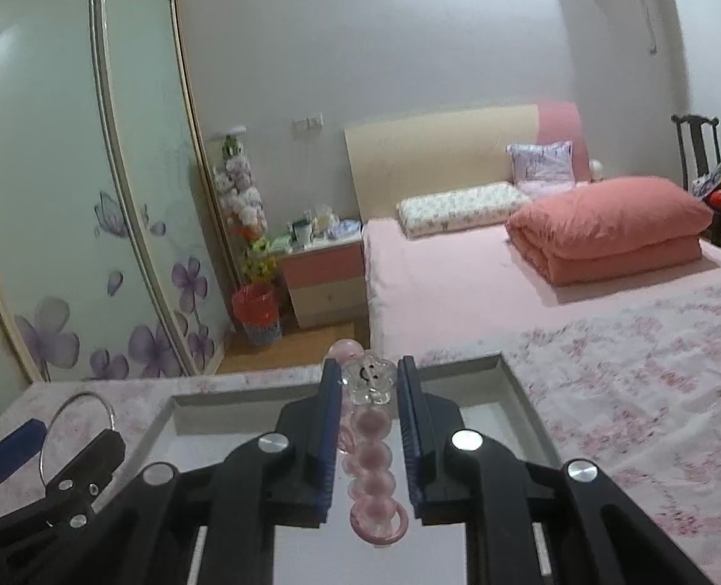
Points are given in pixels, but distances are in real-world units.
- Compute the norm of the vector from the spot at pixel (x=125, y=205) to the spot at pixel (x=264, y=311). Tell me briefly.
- 0.94 metres
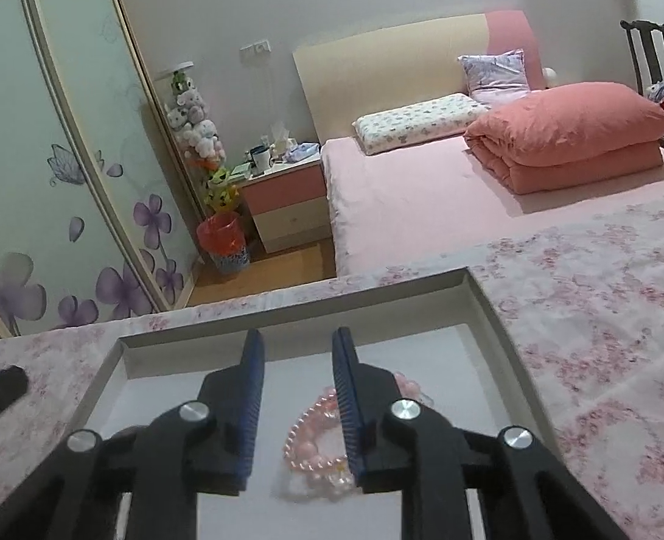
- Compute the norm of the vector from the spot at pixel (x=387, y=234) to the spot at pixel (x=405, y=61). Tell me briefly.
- 1.35 metres
